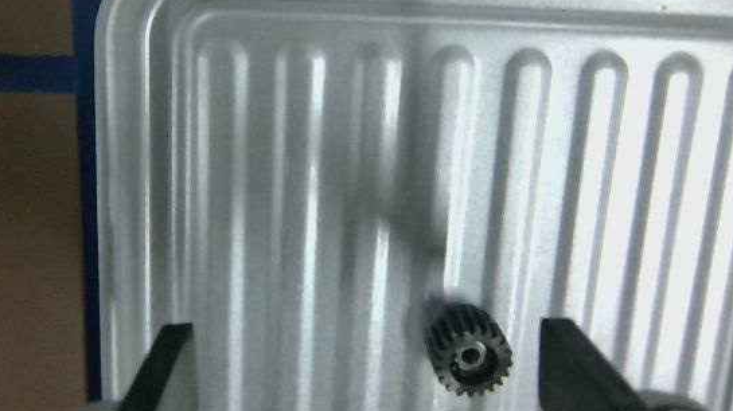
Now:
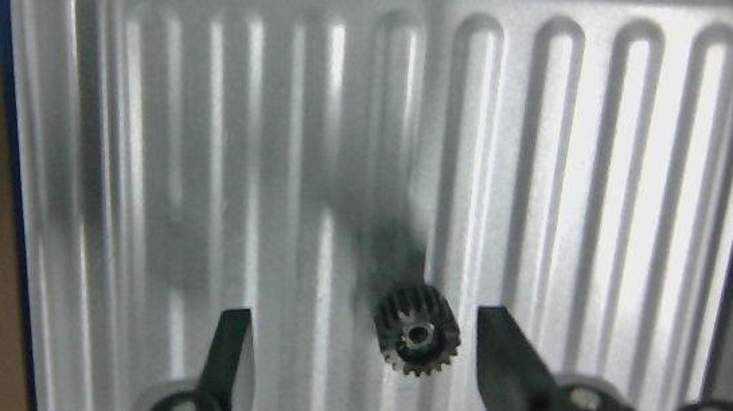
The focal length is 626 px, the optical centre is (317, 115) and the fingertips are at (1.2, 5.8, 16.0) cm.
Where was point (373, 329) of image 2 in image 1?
[425, 350]
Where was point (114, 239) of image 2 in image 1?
[178, 263]
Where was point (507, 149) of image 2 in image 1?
[555, 177]
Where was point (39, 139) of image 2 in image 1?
[115, 167]
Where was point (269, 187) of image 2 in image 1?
[327, 213]
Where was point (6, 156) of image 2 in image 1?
[78, 184]
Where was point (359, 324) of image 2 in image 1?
[411, 346]
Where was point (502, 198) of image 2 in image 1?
[549, 223]
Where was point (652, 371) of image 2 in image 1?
[696, 392]
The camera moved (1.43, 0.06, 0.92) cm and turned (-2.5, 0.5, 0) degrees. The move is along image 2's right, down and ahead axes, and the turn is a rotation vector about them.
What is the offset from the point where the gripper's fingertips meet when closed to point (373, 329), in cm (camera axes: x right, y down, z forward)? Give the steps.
Match in image 1: (425, 350)
Lens distortion: small
Without the rotation = (425, 350) rotated by (2.5, -0.5, 0) degrees = (418, 319)
Shift in x = 418 - 373 = 45 px
Pixels from centre = 418 - 317 = 101 px
Depth = (focal length * move right - pixels from centre * move ahead) / shift = (626 * 1.43 - 101 * 0.92) / 45 = (895.18 - 92.92) / 45 = 802.26 / 45 = 17.8 cm
Right of the camera = (x - centre x) * depth / focal length = (373 - 317) * 17.8 / 626 = 1.6 cm
Down from the camera = (y - centre y) * depth / focal length = (329 - 115) * 17.8 / 626 = 6.1 cm
From the fingertips = (right, down, depth) - fingertips = (1.6, 6.1, 17.8) - (1.2, 5.8, 16.0) = (0.4, 0.3, 1.8) cm
If I closed now, would that point be between the fingertips? no
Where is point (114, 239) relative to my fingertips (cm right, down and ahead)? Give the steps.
Match in image 1: (178, 263)
Lens distortion: small
Without the rotation = (178, 263) rotated by (2.5, -0.5, 0) degrees = (174, 235)
Shift in x = 174 - 114 = 60 px
Pixels from centre = 174 - 317 = -143 px
Depth = (focal length * move right - pixels from centre * move ahead) / shift = (626 * 1.43 - (-143) * 0.92) / 60 = (895.18 - (-131.56)) / 60 = 1026.74 / 60 = 17.1 cm
Right of the camera = (x - centre x) * depth / focal length = (114 - 317) * 17.1 / 626 = -5.5 cm
Down from the camera = (y - centre y) * depth / focal length = (239 - 115) * 17.1 / 626 = 3.4 cm
From the fingertips = (right, down, depth) - fingertips = (-5.5, 3.4, 17.1) - (1.2, 5.8, 16.0) = (-6.7, -2.4, 1.1) cm
If I closed now, would that point be between the fingertips? no
